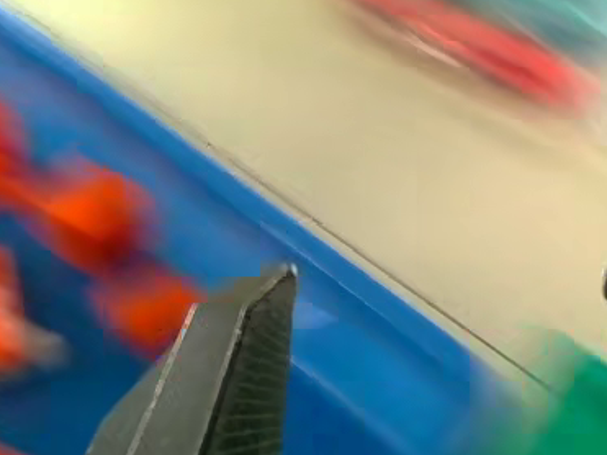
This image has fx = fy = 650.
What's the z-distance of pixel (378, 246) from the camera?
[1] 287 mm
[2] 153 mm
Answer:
1
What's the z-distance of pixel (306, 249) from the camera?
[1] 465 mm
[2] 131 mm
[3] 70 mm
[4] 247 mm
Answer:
4
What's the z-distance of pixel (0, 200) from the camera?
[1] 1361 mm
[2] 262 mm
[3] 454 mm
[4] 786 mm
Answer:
2
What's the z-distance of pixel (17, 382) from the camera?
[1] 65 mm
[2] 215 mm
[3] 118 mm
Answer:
2
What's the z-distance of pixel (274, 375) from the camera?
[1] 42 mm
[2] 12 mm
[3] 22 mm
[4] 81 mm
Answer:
4
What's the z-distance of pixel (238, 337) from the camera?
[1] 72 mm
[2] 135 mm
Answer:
1
